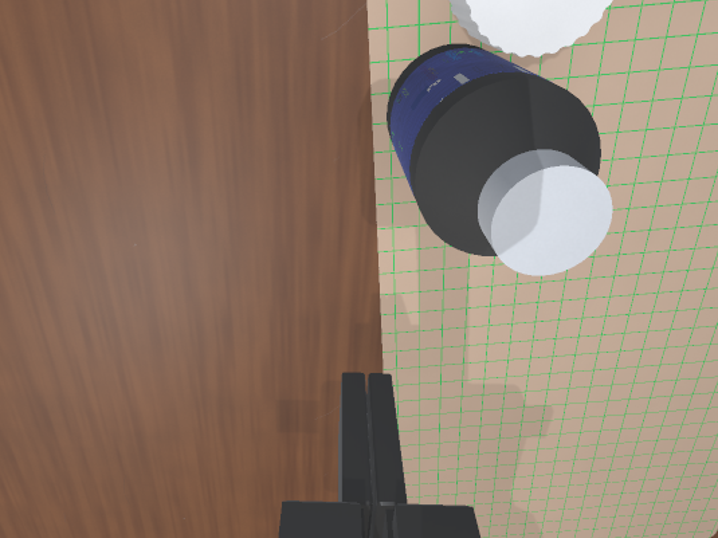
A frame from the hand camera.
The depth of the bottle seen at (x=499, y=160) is 14.0 cm.
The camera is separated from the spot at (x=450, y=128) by 15.0 cm.
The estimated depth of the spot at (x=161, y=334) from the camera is 28.3 cm.
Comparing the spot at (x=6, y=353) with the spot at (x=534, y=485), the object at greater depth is the spot at (x=534, y=485).
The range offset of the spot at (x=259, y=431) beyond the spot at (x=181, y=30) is 11.4 cm.
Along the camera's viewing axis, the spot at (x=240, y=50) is 21.5 cm out.
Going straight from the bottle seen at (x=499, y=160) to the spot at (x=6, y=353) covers 28.4 cm.
